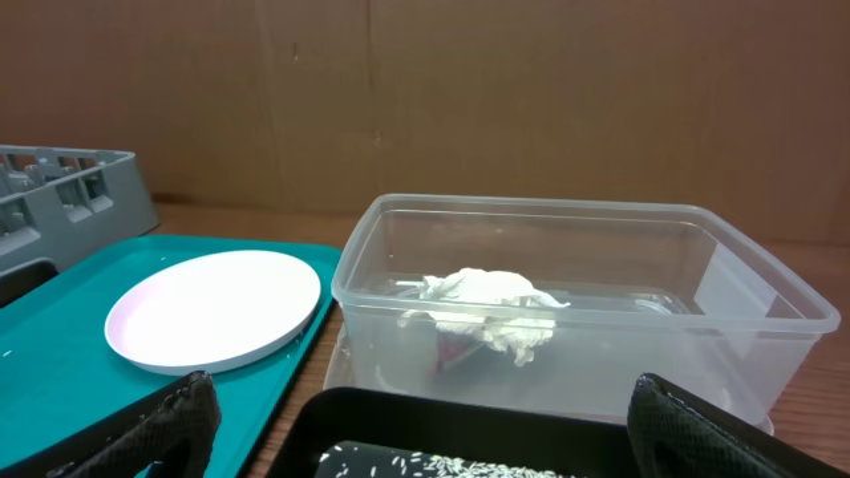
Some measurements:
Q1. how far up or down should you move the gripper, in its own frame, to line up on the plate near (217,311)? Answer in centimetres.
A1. Move 16.6 centimetres down.

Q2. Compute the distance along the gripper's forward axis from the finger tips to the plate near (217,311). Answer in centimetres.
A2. Something like 27.4 centimetres.

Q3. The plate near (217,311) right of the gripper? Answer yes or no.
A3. no

